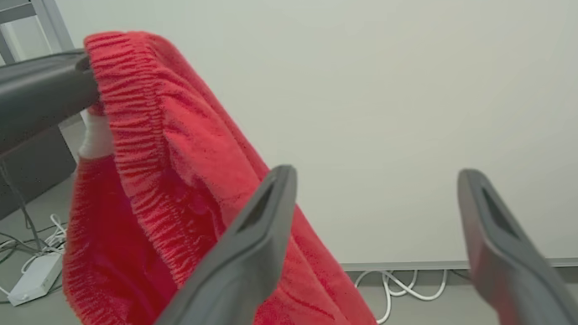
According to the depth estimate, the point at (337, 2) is sixty-two centimetres from the camera.
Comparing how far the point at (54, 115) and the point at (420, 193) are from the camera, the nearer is the point at (54, 115).
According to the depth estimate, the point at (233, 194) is fourteen centimetres from the camera.
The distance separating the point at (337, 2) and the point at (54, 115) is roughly fifty-five centimetres.
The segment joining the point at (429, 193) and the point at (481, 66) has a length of twenty-five centimetres.
